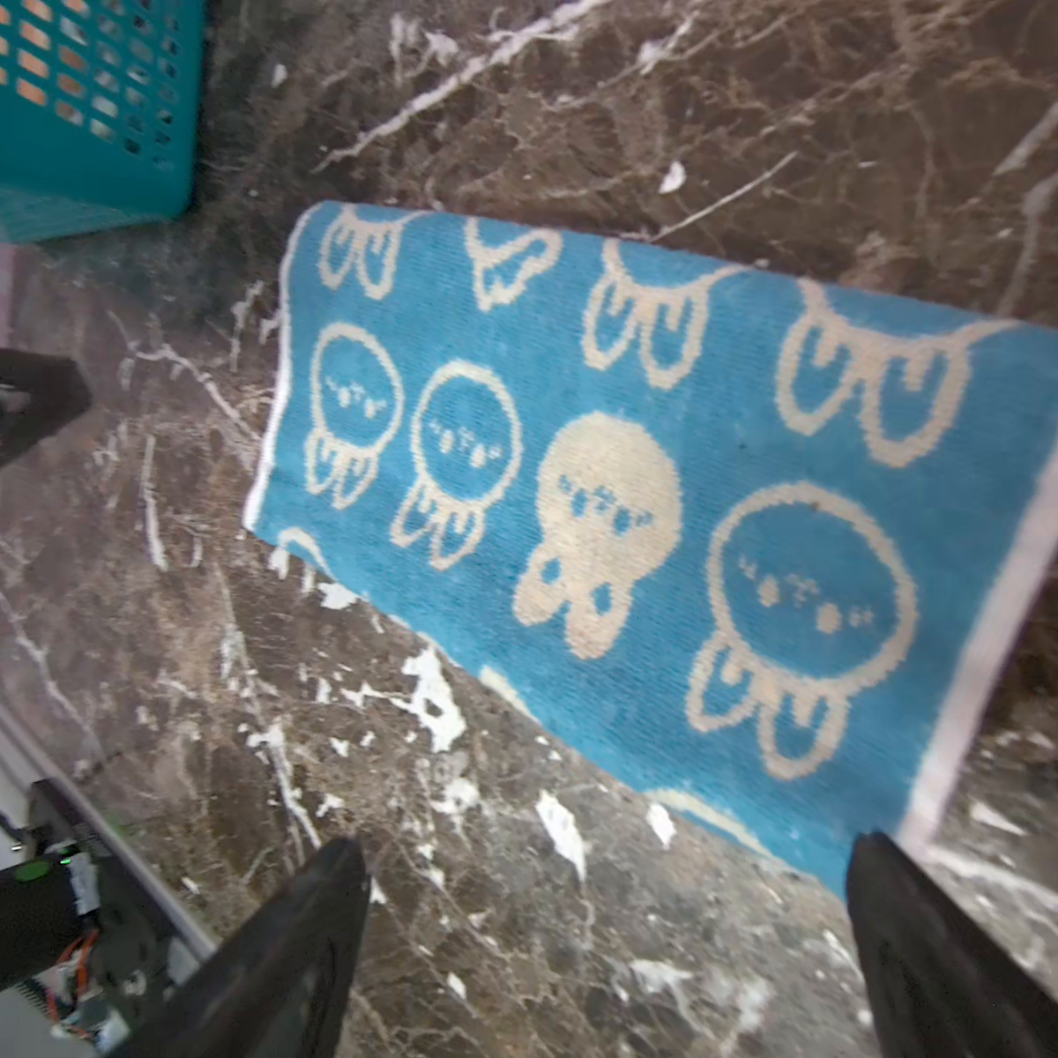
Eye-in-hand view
Q: Picture the camera frozen in place: which way must the blue towel seen at 709,490 move to reach the horizontal centre of the image?
a) left
b) right
A: a
Q: I need to know whether the blue towel seen at 709,490 is narrow enough for fingers that open to 60 millimetres. Is it?
a) No
b) Yes
A: a
